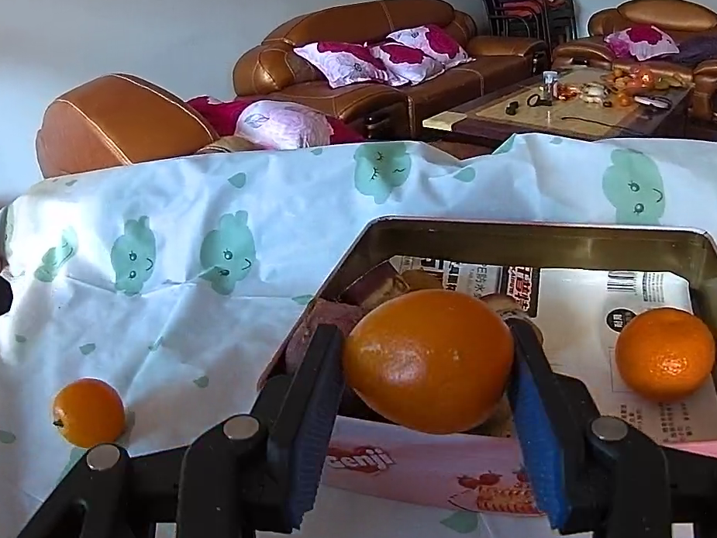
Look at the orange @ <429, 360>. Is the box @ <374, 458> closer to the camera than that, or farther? farther
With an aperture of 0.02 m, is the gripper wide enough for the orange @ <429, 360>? no
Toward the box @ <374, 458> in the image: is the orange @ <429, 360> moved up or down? down
